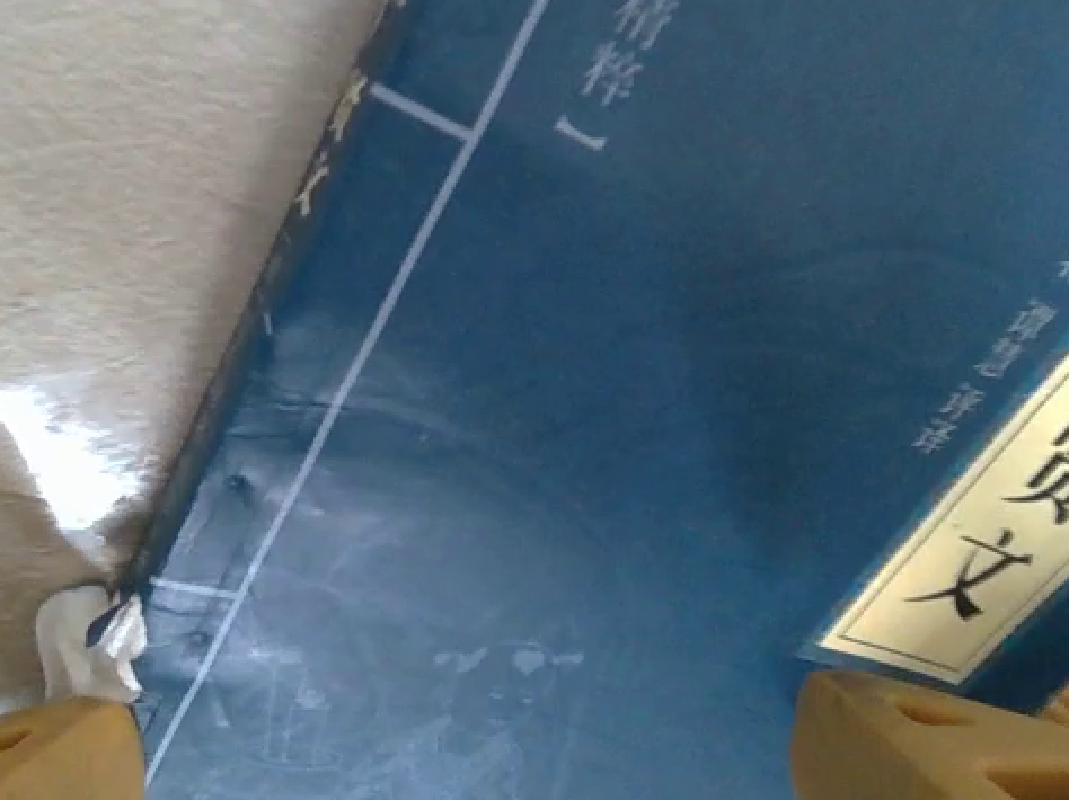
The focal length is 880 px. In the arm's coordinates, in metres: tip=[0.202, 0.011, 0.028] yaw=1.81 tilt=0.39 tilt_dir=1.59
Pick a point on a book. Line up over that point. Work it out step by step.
Book: at (704, 350)
Spot straight below the gripper: (429, 675)
Offset right in the image ≈ 0.028 m
Offset up in the image ≈ 0.038 m
Image right, in the arm's axes = (cos(yaw), sin(yaw)) = (cos(1.81), sin(1.81)) = (-0.237, 0.972)
Image up, in the arm's axes = (-sin(yaw), cos(yaw)) = (-0.972, -0.237)
Move = offset right · image right + offset up · image up = 0.028 · (-0.237, 0.972) + 0.038 · (-0.972, -0.237) = (-0.044, 0.018) m
New position = tip + move = (0.202, 0.011) + (-0.044, 0.018) = (0.158, 0.029) m
Length of the move = √((-0.044)² + 0.018²) = 0.048 m
Lined up already (within 0.02 m)? 0.048 ≥ 0.02, so no
